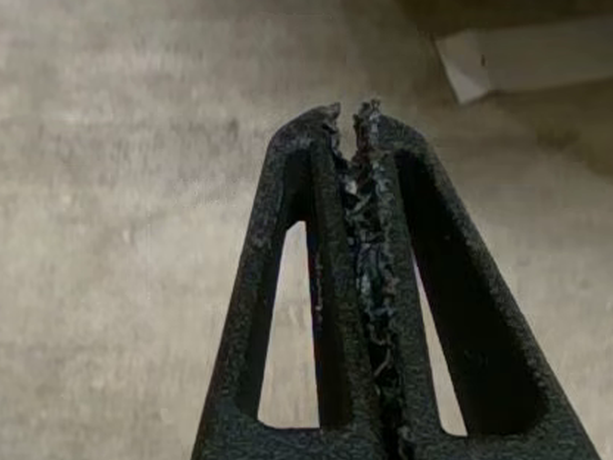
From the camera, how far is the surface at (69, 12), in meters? 0.948 m.
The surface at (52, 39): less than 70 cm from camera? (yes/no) No.
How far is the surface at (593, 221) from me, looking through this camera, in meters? 0.855 m.
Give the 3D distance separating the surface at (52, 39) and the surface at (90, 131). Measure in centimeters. 12.2 cm.
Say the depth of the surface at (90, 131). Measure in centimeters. 87.6 cm.
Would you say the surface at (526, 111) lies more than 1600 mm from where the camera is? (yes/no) No.
